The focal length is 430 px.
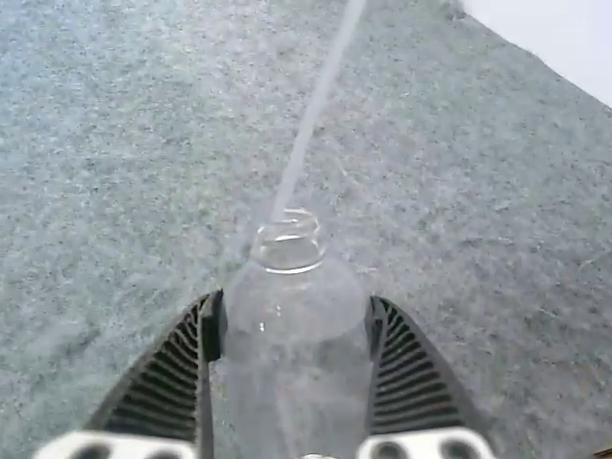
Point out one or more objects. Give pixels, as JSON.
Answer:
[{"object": "thin pale tube", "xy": [317, 105]}]

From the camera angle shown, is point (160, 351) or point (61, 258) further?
point (61, 258)

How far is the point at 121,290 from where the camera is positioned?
0.231 meters

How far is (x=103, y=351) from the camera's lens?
0.213 m

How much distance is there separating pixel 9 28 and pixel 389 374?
1.390 feet

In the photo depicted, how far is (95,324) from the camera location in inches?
8.68

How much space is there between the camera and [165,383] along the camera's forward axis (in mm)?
93

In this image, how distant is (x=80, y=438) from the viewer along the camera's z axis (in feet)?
0.243

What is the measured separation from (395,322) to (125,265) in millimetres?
175

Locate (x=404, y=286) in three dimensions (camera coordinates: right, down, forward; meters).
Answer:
(0.056, 0.032, 0.246)

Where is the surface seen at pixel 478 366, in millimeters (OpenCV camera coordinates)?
(89, 70, 223)

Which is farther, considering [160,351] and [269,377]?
[269,377]

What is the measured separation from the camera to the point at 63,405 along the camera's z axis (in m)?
0.199

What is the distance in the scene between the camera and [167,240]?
0.821ft

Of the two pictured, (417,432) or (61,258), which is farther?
(61,258)

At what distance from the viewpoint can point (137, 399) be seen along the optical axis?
0.087 m

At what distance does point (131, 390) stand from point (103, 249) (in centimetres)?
17.4

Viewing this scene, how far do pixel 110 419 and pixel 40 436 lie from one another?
0.482ft
